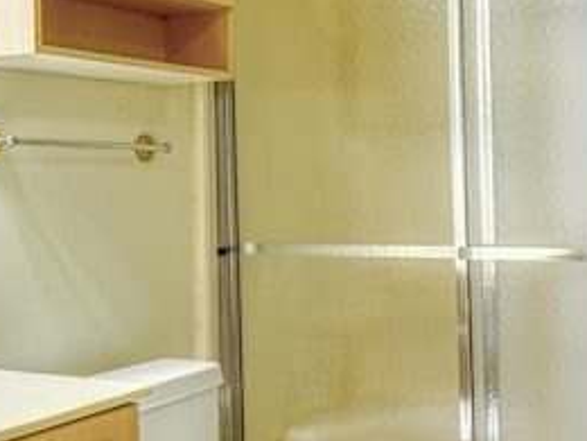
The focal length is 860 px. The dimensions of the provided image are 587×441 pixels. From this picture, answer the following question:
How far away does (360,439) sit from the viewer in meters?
2.35

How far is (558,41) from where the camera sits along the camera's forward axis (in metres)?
2.02

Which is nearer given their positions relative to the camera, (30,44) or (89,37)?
(30,44)

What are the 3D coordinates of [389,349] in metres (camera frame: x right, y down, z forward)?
(0.26, 0.35, 2.31)

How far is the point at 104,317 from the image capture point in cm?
203

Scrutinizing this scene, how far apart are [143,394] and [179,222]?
0.95m

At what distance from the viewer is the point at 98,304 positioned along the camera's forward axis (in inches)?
79.2

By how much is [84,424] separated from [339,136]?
129 cm

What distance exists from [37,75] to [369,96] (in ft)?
2.75

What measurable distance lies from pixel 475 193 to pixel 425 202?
6.6 inches

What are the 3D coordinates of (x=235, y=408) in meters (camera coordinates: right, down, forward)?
(-0.15, 0.51, 2.39)

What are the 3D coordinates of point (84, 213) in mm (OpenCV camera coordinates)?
(-446, -12, 1979)

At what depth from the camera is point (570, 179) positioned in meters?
2.00

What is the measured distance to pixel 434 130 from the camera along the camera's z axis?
7.21 feet

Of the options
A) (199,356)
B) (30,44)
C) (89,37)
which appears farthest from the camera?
(199,356)

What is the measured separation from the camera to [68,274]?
194cm

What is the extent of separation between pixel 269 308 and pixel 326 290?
16 centimetres

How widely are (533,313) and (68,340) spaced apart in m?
1.07

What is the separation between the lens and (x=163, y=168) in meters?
2.19

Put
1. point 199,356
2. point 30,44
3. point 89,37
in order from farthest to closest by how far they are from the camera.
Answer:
point 199,356 → point 89,37 → point 30,44

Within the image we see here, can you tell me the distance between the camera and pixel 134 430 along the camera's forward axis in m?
1.32

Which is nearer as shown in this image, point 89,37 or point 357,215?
point 89,37

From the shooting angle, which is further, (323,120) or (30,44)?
(323,120)
